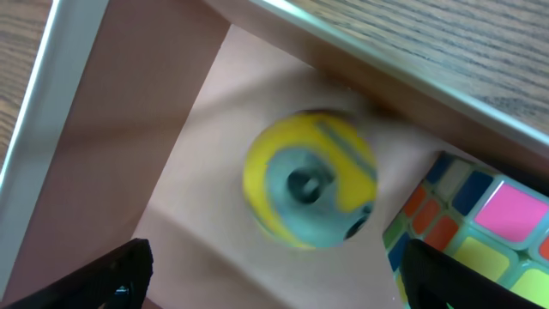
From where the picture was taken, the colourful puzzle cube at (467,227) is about 8.7 centimetres away.
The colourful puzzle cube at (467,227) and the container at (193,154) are 14.0 centimetres apart.
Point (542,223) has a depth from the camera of 8.2 centimetres.
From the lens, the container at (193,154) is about 17.1 centimetres away.
